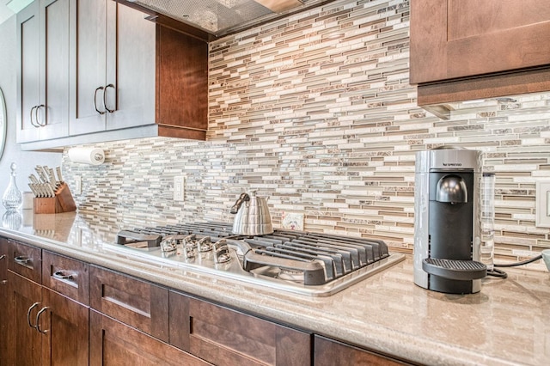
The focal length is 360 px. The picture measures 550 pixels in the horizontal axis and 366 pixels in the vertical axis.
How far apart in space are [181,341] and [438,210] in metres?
0.66

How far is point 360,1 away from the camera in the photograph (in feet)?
3.92

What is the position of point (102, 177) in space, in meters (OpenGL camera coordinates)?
(-1.11, 0.04, -2.31)

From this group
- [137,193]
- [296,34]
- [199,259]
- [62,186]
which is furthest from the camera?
[62,186]

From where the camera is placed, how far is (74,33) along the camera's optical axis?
1.89 m

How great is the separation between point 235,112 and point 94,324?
960mm

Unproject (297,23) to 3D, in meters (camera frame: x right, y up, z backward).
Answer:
(0.09, 0.60, -1.36)

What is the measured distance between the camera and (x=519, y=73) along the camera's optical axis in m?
0.68

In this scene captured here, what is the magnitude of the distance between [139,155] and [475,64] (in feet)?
5.78

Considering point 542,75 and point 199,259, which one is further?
point 199,259

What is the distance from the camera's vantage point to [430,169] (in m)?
0.78

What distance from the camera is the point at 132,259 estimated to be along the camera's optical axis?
3.38ft

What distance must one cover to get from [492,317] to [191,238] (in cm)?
78

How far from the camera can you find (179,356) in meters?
0.85

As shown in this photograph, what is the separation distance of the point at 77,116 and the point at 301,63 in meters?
1.26

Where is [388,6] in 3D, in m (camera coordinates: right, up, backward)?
(0.36, 0.56, -1.14)

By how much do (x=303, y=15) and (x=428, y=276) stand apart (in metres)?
1.03

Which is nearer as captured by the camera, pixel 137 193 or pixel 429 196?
pixel 429 196

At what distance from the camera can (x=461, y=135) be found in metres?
1.02

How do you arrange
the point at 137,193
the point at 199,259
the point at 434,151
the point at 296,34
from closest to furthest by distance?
the point at 434,151, the point at 199,259, the point at 296,34, the point at 137,193

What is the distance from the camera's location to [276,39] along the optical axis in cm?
142

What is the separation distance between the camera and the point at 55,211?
2.34m
